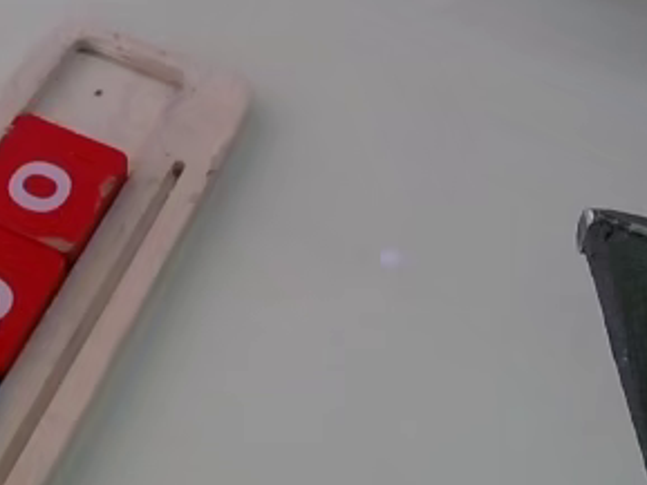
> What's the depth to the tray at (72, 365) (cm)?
18.6 centimetres.
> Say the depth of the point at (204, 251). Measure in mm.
212 millimetres.
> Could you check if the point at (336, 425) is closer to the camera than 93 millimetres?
No.
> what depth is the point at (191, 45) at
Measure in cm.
24.3 centimetres.
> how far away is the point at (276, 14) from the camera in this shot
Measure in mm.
255 millimetres.
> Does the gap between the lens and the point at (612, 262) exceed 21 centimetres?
No.
